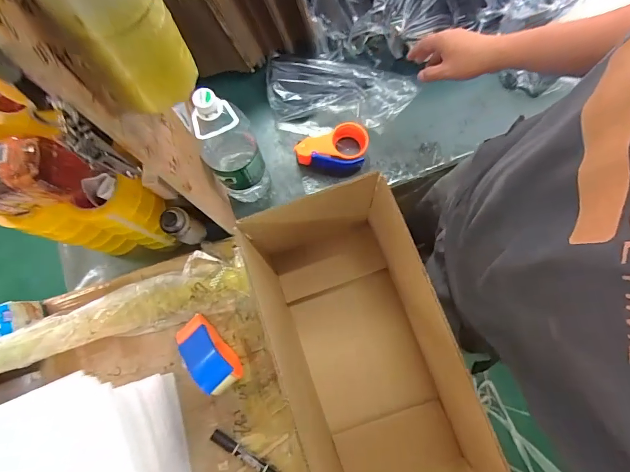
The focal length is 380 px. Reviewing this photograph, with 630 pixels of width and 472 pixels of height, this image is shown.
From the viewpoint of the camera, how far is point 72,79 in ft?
0.977

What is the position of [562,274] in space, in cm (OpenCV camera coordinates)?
(16.9, 2.6, 25.9)

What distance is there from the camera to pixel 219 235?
776 mm

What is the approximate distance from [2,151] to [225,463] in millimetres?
582

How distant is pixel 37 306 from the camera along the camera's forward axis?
671 millimetres

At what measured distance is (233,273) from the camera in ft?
2.348

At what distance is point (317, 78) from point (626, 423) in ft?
2.603

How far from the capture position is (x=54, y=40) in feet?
0.961

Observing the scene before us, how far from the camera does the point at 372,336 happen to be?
0.878 meters

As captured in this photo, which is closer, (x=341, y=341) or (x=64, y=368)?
(x=64, y=368)

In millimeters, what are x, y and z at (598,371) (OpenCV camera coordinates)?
(175, 84, 234)

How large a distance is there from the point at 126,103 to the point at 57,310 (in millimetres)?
506

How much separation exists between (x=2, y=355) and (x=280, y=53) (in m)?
0.780

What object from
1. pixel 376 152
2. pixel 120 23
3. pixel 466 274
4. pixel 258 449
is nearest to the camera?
pixel 120 23

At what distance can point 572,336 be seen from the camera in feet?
0.847

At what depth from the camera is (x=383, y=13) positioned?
2.623 feet

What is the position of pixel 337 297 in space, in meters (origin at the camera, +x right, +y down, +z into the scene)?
(0.053, 0.144, 0.888)

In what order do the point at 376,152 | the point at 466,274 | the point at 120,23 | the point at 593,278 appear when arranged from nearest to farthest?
1. the point at 593,278
2. the point at 120,23
3. the point at 466,274
4. the point at 376,152

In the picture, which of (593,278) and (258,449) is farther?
(258,449)

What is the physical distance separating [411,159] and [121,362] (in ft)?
2.362

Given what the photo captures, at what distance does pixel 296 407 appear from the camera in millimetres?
697

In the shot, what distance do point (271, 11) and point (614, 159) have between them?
71.9 centimetres

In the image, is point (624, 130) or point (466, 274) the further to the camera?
point (466, 274)
